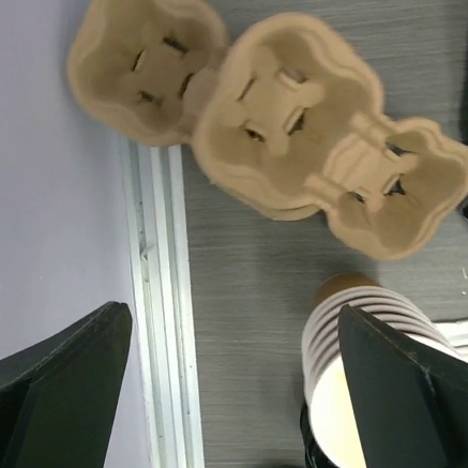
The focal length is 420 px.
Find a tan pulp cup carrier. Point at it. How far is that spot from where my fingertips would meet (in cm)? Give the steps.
Where the fingertips would meet: at (233, 311), depth ≈ 14.9 cm
Tan pulp cup carrier: at (278, 115), depth ≈ 28.7 cm
Ahead = object depth − fingertip depth = 28.7 − 14.9 = 13.8 cm
Right of the fingertips ≈ 2.8 cm
Down from the fingertips ≈ -11.7 cm
Distance = √(ahead² + right² + down²) = √(13.8² + 2.8² + (-11.7)²) = 18.3 cm
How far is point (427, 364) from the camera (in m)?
0.089
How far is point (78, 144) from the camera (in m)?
0.331
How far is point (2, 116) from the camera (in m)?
0.244
